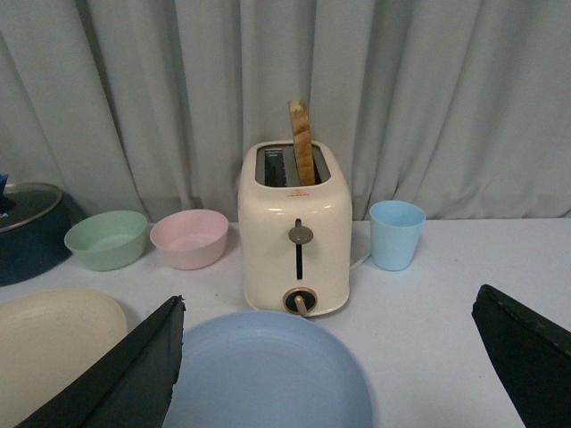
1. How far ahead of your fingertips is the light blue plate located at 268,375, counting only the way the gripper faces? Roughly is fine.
Estimated 16 centimeters.
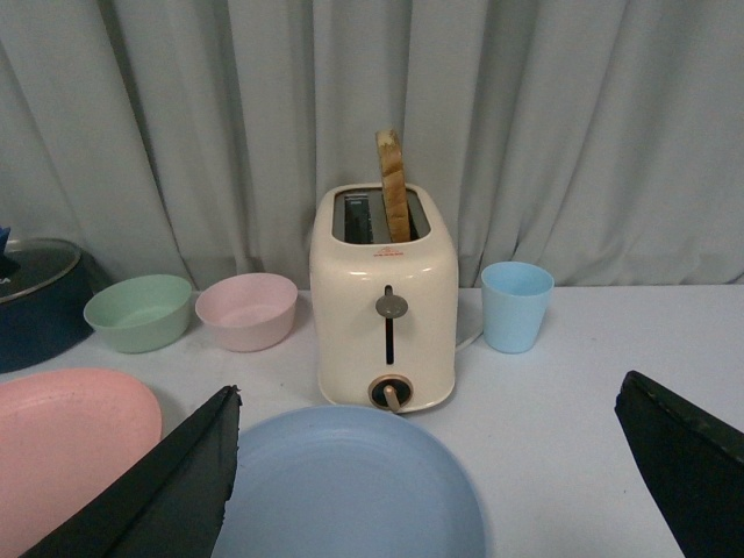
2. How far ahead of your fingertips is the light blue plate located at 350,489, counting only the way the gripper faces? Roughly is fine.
Estimated 16 centimeters.
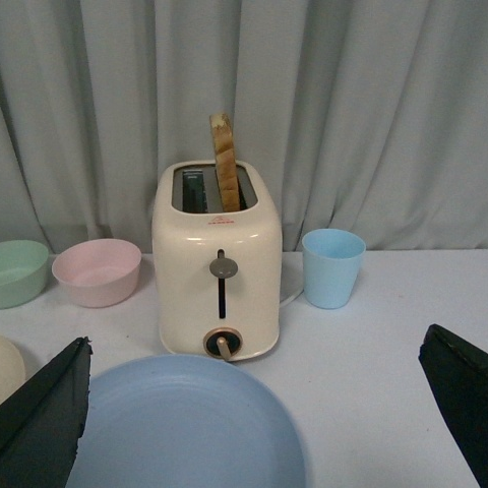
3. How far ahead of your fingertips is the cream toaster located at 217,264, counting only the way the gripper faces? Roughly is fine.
Estimated 22 centimeters.
